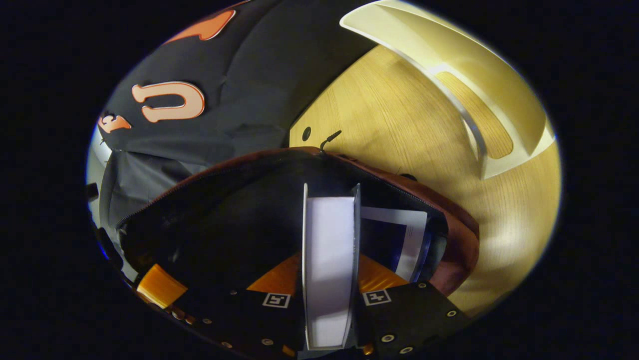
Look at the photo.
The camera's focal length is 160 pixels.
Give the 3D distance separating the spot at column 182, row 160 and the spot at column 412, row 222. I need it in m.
0.876 metres
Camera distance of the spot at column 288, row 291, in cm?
7.4 centimetres
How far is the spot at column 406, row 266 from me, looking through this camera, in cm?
15.5 centimetres
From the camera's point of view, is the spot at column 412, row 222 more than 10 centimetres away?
yes
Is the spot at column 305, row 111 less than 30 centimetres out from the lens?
no
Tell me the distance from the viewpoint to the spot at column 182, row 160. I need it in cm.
56.2 centimetres
